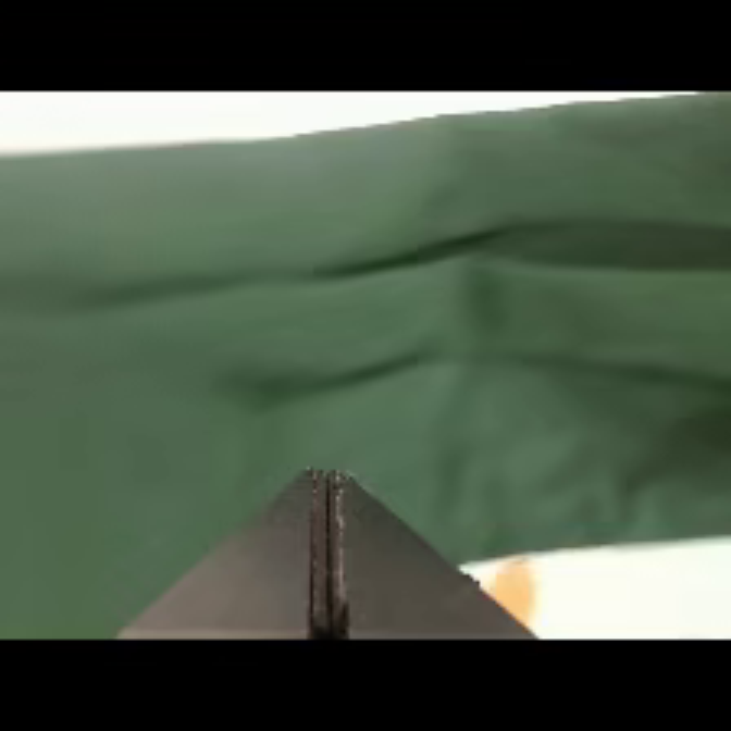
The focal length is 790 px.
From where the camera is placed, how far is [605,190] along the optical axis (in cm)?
34.3

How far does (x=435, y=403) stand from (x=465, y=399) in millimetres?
15

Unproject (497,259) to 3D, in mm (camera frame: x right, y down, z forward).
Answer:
(64, -49, 322)

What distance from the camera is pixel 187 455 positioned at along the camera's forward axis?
0.863 ft

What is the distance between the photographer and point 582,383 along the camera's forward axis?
35.1 cm

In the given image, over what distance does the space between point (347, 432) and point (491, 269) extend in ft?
0.300

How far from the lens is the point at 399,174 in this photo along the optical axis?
0.977 feet

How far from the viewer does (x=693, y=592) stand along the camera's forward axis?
1.335ft

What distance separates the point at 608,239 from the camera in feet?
1.139

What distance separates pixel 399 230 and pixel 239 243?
66 mm

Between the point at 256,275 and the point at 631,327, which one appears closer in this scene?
the point at 256,275

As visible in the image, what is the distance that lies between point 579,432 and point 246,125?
0.650ft

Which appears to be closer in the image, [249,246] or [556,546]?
[249,246]

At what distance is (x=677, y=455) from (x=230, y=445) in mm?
225

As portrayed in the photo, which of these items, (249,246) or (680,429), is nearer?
(249,246)

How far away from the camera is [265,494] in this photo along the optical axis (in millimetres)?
279

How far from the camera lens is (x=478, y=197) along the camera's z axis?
31.3cm

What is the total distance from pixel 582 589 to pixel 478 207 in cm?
18.4

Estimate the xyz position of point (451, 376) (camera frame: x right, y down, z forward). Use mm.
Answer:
(45, -1, 316)

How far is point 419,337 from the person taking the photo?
0.306m

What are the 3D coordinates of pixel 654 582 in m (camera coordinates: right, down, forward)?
(0.157, 0.102, 0.391)
